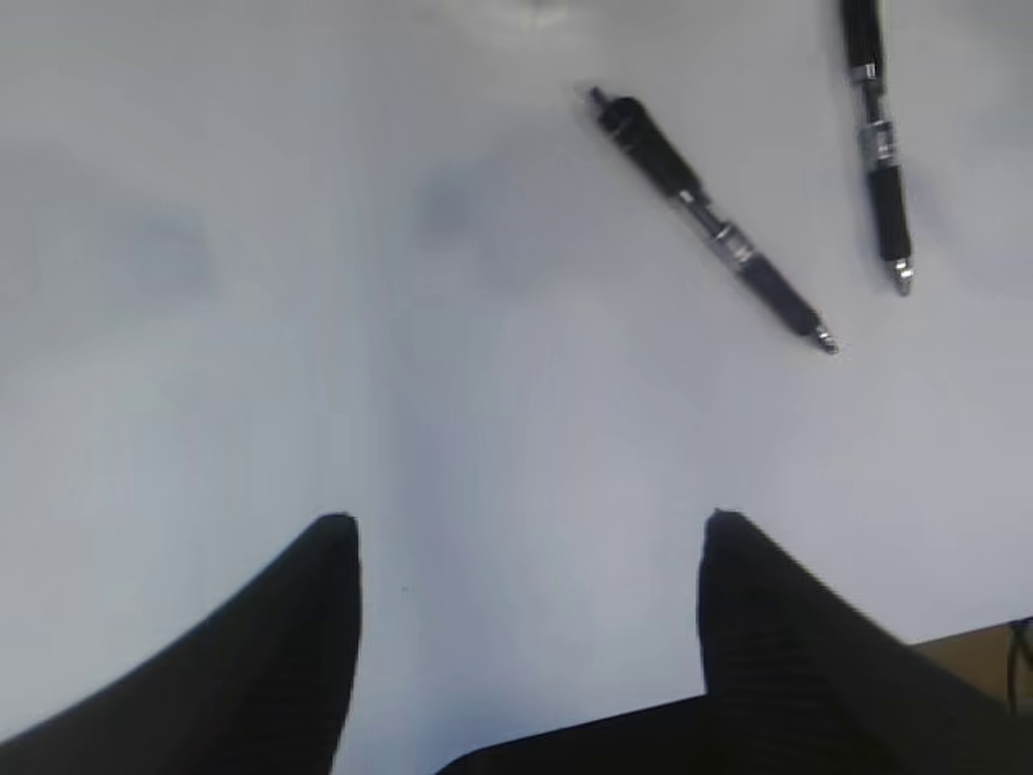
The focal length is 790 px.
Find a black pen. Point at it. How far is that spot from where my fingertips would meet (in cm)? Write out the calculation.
Where the fingertips would meet: at (531, 570), depth ≈ 12.0 cm
Black pen: at (622, 117), depth ≈ 29.8 cm
Ahead = object depth − fingertip depth = 29.8 − 12.0 = 17.8 cm
Right of the fingertips ≈ 3.7 cm
Down from the fingertips ≈ -12.3 cm
Distance = √(ahead² + right² + down²) = √(17.8² + 3.7² + (-12.3)²) = 22.0 cm
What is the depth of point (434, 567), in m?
0.292
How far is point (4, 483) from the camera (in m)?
0.255
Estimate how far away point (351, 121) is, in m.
0.279
